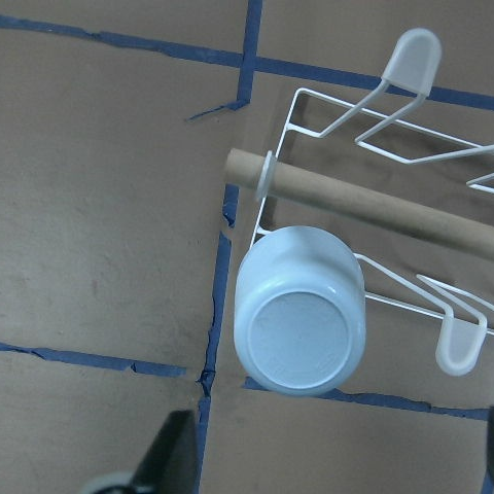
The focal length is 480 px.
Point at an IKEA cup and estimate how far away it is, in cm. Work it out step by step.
Location: (300, 324)
Opposite edges: (235, 311), (365, 311)
Span in pixels = 365 − 235 = 130 px
Real span ≈ 5.7 cm
Distance = focal length × real span / span in pixels = 480 × 5.7 / 130 = 21.0 cm
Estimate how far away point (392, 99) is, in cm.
34.7
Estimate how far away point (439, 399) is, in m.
0.38
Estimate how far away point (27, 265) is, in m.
0.36
